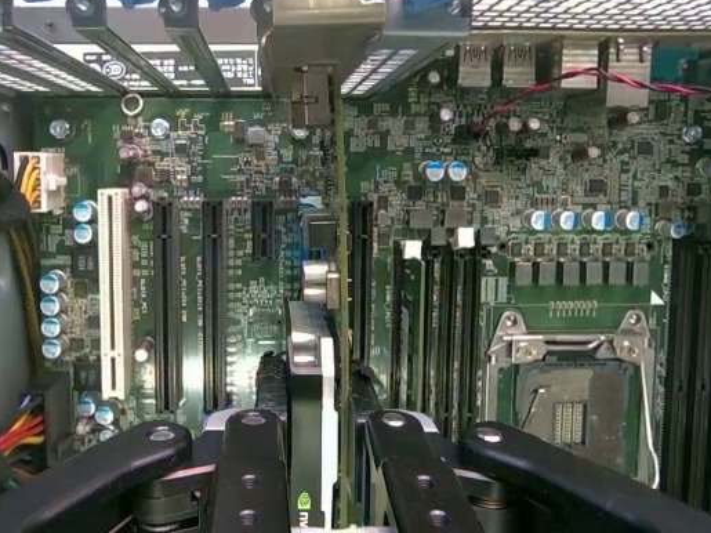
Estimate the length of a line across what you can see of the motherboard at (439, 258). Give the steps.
Physical span ≈ 27.3 cm
Opposite edges: (41, 234), (669, 272)
Span in the image = √((669 - 41)² + (272 - 234)²) = 629 px
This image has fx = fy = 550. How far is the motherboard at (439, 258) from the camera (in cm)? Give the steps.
Depth = focal length × physical span / span in the image = 550 × 27.3 / 629 = 23.9 cm
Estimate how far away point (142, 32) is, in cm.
12.9
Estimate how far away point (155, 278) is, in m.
0.23
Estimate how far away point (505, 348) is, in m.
0.24
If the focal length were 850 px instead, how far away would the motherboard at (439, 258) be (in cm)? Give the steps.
Depth = focal length × physical span / span in the image = 850 × 27.3 / 629 = 36.9 cm
